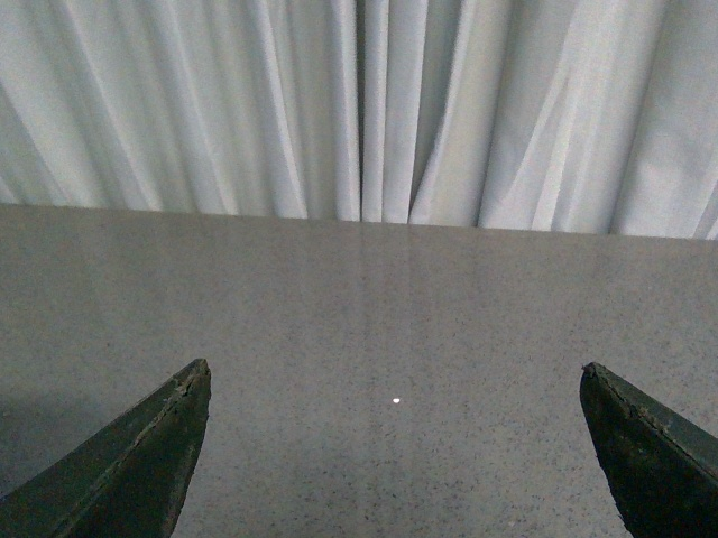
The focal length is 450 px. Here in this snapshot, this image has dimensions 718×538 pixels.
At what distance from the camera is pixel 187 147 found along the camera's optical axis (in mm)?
690

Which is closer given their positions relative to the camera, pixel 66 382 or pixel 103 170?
pixel 66 382

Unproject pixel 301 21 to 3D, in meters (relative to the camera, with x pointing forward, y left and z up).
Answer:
(0.572, 0.075, 0.326)

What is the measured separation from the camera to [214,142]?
2.223 ft

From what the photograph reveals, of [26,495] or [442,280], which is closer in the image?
[26,495]

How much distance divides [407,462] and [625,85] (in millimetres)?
512

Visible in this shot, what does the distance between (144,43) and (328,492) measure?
0.632 metres

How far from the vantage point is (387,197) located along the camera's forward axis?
66.2 centimetres

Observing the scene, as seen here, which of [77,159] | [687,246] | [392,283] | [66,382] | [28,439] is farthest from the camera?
[77,159]

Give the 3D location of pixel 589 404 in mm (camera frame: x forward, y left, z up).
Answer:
(96, -50, -28)

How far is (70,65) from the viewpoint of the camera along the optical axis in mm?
656

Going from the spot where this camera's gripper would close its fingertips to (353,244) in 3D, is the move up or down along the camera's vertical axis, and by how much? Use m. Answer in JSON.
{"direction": "up", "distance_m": 0.064}

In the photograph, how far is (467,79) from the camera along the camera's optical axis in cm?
55.2

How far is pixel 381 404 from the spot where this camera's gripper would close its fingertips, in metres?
0.302

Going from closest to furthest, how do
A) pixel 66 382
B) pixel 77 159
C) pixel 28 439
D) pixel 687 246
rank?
pixel 28 439 → pixel 66 382 → pixel 687 246 → pixel 77 159

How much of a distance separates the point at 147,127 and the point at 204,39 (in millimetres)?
174

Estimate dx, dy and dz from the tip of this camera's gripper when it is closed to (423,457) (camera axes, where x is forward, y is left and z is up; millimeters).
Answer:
(242, -41, -119)

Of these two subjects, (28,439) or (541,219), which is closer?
(28,439)

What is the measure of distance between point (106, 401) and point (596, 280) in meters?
0.543

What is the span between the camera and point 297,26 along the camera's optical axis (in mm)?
576

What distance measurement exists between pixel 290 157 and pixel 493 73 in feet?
0.981

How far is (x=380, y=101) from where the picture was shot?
1.882 ft

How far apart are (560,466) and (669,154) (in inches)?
16.92

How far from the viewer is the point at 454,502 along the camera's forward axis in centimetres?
31.2

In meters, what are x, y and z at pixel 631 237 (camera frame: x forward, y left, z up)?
(0.623, -0.382, 0.053)

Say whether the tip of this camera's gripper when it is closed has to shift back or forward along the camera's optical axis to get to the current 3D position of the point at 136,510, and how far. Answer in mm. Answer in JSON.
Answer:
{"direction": "back", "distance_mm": 29}

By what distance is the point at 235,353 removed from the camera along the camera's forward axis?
448mm
